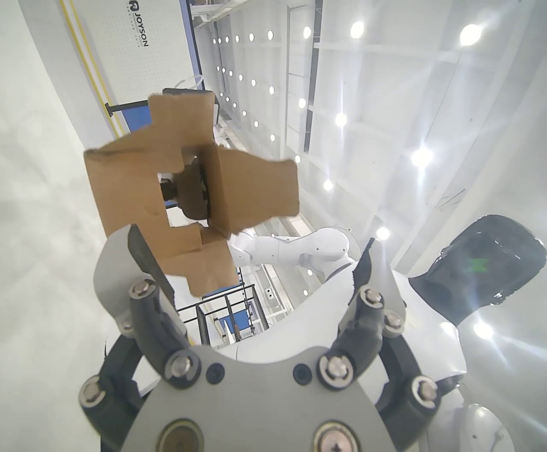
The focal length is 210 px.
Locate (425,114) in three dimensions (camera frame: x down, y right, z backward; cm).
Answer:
(-186.8, 266.2, -313.9)

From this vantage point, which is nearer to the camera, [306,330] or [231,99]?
[306,330]

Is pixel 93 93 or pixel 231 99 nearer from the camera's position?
pixel 93 93

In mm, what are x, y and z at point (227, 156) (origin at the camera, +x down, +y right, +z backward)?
(-52, -24, -144)

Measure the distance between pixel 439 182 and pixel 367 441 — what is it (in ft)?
14.667

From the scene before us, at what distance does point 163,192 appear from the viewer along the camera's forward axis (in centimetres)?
23.4

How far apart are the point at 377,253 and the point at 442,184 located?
14.396 ft

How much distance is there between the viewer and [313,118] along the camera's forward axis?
499.9cm

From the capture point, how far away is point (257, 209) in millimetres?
144

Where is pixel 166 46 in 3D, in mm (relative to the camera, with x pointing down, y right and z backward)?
(-1971, -1028, -2078)

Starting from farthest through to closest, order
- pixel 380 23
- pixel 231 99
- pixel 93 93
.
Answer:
pixel 231 99
pixel 380 23
pixel 93 93

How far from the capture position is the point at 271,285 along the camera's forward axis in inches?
241.38

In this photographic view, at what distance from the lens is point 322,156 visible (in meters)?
5.146

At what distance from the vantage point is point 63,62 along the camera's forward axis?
1.549m

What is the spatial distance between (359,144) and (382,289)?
493.3cm

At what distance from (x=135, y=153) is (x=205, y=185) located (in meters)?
0.073

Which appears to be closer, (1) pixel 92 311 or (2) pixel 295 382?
(2) pixel 295 382

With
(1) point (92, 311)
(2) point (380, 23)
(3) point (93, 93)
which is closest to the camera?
(1) point (92, 311)

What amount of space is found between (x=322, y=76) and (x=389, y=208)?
3.231m

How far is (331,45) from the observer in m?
3.910

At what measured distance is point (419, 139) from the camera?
3.336 meters

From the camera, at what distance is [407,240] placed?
394.6 centimetres

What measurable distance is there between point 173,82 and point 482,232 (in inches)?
117.34
